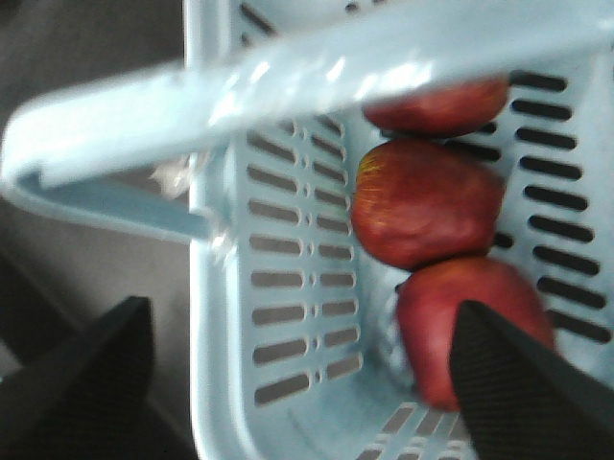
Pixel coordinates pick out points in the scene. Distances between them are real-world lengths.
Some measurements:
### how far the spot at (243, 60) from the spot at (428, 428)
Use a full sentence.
Measured point to point, the spot at (243, 60) and the spot at (428, 428) are 0.212 metres apart.

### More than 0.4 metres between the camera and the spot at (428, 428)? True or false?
false

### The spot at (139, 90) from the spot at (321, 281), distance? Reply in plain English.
Straight-line distance, the spot at (139, 90) to the spot at (321, 281): 0.181 metres.

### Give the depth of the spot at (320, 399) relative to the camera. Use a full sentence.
The distance from the camera to the spot at (320, 399) is 0.236 metres.

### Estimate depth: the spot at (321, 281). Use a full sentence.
The camera sees the spot at (321, 281) at a depth of 0.263 metres.

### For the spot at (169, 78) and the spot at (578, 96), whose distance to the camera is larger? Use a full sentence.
Between the spot at (169, 78) and the spot at (578, 96), the greater distance from the camera belongs to the spot at (578, 96).

